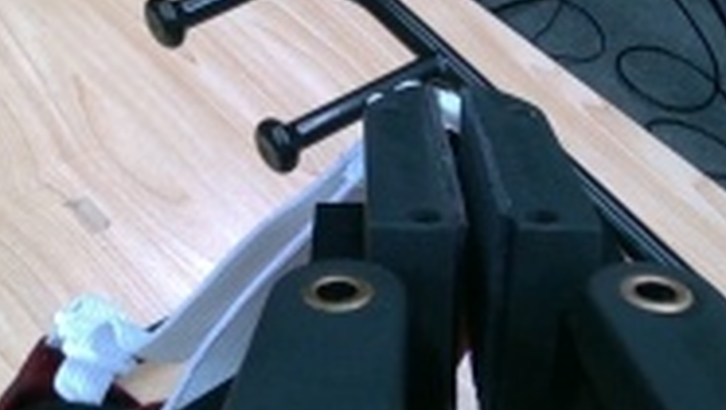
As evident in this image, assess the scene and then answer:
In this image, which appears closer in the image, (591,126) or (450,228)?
(450,228)

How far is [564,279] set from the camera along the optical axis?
0.253 feet

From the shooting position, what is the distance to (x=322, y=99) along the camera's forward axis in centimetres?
45.3

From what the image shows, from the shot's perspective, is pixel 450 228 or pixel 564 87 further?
pixel 564 87

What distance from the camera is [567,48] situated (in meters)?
1.50

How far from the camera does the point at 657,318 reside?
0.222 feet

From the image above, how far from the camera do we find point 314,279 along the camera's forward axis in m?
0.07

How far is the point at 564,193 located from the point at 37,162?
363mm

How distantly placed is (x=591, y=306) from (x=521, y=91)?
0.42m

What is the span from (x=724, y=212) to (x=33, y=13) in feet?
1.27

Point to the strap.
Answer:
(236, 271)

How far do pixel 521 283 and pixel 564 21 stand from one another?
155.0 cm

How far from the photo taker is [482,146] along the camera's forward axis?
0.09m

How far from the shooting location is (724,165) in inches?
54.47

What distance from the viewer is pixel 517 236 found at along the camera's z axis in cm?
7.6

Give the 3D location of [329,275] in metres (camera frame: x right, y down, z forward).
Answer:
(-0.003, 0.006, 0.076)

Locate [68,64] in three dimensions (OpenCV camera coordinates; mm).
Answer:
(-154, -74, 441)
